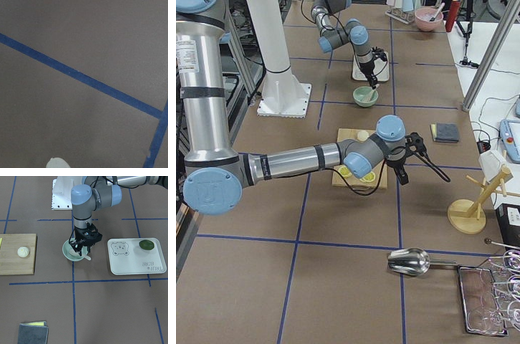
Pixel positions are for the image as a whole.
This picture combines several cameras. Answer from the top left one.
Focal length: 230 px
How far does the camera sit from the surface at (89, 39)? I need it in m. 0.275 meters
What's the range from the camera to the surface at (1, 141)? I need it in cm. 22.3 centimeters
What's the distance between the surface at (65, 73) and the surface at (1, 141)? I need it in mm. 97 millimeters
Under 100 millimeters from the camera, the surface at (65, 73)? no
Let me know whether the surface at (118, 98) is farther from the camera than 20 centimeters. yes
